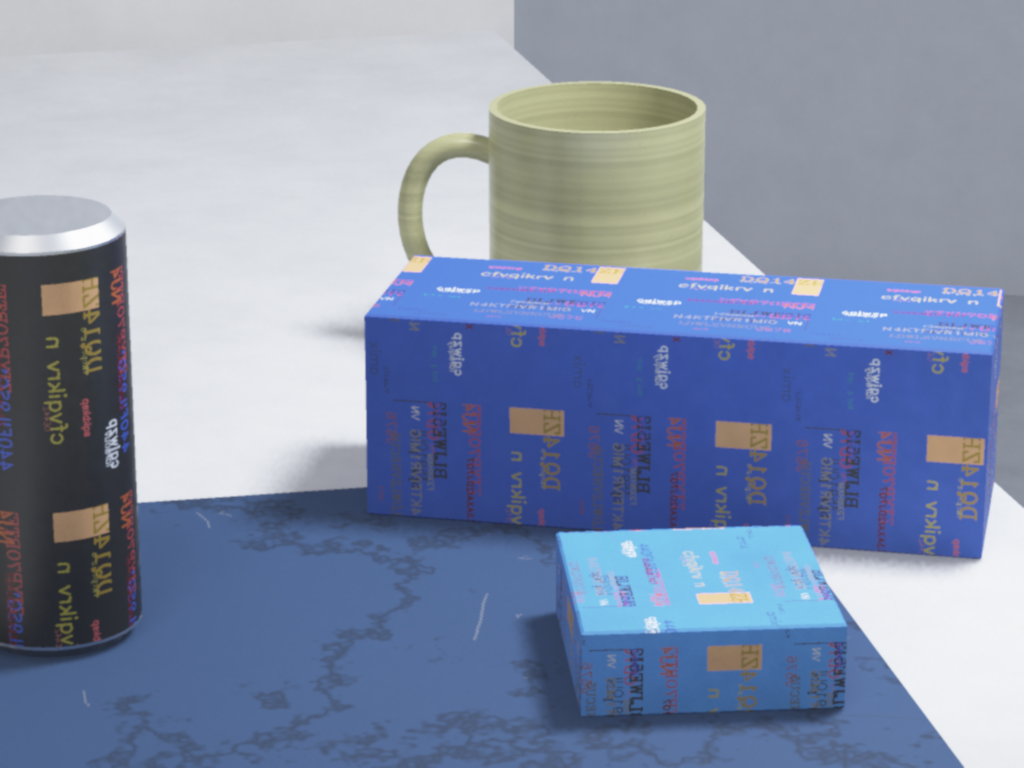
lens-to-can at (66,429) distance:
928 mm
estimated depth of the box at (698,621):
911 mm
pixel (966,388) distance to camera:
1010 mm
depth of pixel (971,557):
1028 mm
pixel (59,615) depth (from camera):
946 mm
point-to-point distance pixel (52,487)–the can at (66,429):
19 mm
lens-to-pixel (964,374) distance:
1009 mm
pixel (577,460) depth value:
1046 mm
